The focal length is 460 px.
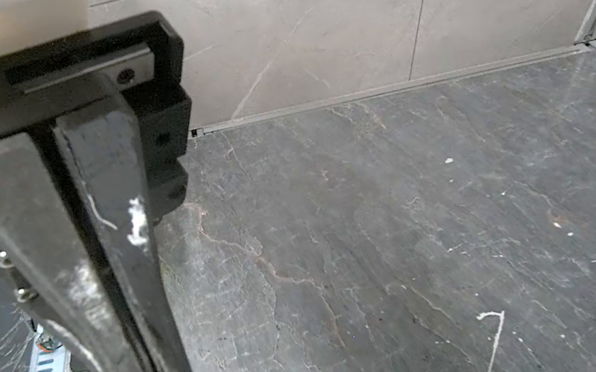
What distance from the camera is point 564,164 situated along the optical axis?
0.616 metres

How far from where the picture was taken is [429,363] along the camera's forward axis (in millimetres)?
443

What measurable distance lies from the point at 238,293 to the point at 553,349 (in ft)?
0.939

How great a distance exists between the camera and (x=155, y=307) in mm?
101

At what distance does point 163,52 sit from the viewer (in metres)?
0.138

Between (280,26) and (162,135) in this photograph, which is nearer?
(162,135)

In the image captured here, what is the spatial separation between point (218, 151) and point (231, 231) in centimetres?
14.6

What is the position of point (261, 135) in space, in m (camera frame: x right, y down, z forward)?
(-0.059, -0.068, 0.677)

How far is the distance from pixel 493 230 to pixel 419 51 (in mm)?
353

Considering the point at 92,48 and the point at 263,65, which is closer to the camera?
the point at 92,48

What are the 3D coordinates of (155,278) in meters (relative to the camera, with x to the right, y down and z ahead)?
(-0.034, 0.020, 0.103)

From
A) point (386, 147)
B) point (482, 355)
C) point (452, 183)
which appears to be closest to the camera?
point (482, 355)

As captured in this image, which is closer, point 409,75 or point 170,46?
point 170,46

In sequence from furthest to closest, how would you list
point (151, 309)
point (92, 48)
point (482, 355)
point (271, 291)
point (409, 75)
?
point (409, 75) > point (271, 291) > point (482, 355) > point (92, 48) > point (151, 309)

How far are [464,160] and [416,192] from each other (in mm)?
81

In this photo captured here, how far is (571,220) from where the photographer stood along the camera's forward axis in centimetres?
55.7

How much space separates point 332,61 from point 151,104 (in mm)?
650

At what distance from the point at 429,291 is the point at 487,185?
0.165 m

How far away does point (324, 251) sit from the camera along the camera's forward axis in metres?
0.529

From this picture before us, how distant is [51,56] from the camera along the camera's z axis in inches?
4.55

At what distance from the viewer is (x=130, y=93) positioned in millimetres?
140

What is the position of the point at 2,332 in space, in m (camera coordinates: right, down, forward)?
(-0.329, 0.153, 0.450)

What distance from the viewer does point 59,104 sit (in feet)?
0.351
